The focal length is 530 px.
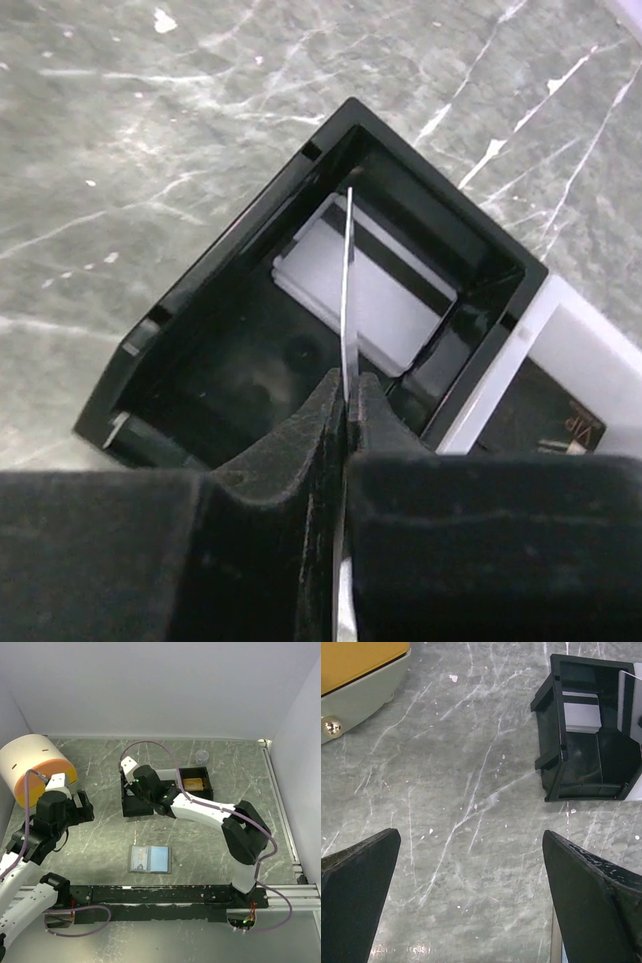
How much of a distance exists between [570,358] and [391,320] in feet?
0.316

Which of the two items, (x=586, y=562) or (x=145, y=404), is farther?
(x=145, y=404)

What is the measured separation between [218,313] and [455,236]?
0.122 m

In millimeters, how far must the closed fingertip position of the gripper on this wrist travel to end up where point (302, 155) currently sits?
108

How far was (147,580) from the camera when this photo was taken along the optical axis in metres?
0.030

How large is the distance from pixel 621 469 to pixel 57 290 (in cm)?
27.5

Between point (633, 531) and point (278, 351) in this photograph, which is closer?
point (633, 531)

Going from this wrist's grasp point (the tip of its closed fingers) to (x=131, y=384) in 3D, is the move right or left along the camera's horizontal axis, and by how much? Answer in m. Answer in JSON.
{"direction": "left", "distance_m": 0.082}

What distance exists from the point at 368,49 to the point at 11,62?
192mm

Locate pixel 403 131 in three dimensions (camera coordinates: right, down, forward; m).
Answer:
(0.050, -0.116, 0.317)

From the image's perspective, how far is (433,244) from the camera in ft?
0.868

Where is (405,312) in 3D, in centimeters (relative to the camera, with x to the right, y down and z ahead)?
(4.6, -0.5, 28.0)

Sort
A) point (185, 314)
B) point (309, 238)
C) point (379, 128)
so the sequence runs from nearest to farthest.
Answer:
point (185, 314) < point (379, 128) < point (309, 238)

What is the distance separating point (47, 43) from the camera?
0.921ft

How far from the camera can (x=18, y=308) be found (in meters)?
0.260

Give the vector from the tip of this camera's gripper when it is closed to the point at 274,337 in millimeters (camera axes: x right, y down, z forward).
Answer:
(-35, -7, 130)

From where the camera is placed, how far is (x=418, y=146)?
317 mm

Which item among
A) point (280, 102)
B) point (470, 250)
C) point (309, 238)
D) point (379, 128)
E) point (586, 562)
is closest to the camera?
point (586, 562)

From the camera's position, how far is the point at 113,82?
0.285 meters

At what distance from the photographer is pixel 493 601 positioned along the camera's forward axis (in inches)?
1.10

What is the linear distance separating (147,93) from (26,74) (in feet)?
0.187

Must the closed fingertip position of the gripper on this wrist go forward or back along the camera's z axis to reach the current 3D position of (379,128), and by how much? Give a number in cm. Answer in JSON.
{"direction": "forward", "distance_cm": 7.6}

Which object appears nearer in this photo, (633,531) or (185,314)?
(633,531)

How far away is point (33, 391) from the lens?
0.839 feet

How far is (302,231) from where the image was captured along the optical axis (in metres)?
0.275

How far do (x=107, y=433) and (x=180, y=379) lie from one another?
53 mm

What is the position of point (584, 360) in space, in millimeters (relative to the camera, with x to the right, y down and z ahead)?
(135, 20, 257)
